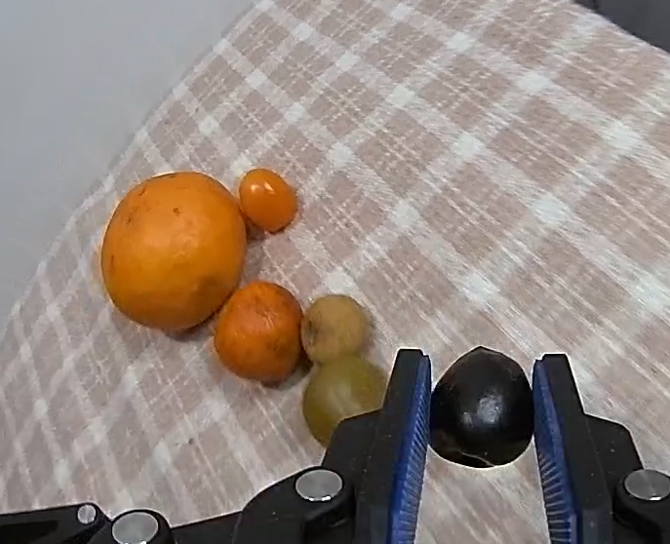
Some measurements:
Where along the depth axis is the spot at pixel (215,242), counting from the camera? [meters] 0.253 meters
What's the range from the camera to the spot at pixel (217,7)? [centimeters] 36.7 centimeters
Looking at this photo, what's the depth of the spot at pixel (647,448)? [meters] 0.161 meters
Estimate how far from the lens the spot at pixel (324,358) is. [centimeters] 22.0 centimeters
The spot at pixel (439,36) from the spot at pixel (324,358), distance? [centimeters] 16.1 centimeters
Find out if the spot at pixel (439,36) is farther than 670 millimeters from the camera No
